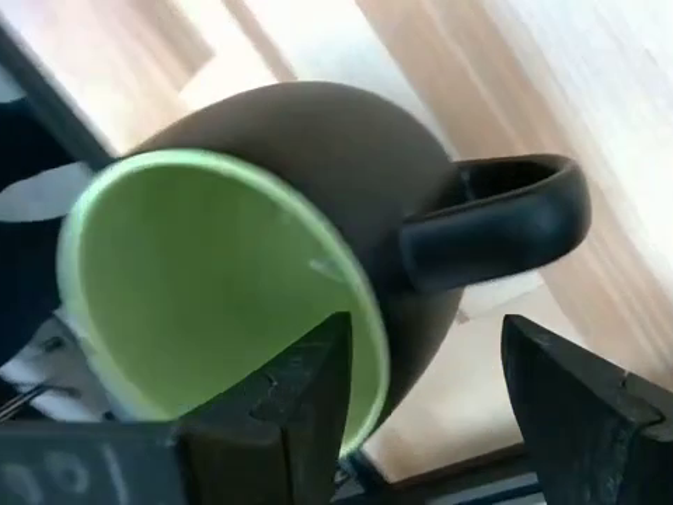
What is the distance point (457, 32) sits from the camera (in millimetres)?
142

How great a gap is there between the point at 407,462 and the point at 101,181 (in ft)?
0.68

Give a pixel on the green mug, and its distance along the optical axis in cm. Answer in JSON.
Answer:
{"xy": [233, 267], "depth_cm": 13.7}

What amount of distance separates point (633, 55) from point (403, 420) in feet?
0.60

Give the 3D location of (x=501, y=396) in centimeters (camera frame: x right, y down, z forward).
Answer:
(7.3, 6.4, 19.5)

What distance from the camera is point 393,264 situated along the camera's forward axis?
0.273 ft

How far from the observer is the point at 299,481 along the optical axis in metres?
0.07

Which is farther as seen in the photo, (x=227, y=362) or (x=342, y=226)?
(x=227, y=362)

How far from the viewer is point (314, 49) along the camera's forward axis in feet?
0.54

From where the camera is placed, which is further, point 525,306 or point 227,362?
point 525,306

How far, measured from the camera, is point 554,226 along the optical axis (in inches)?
2.97

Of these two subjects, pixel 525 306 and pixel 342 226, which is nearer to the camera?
pixel 342 226

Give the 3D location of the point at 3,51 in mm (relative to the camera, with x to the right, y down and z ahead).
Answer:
(-149, -91, 223)

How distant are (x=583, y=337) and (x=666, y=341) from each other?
0.03m

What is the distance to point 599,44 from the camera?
12.8cm

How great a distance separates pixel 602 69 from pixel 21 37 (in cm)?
23.8

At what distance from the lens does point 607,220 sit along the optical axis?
14.6 centimetres

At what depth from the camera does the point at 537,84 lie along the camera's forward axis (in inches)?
5.46
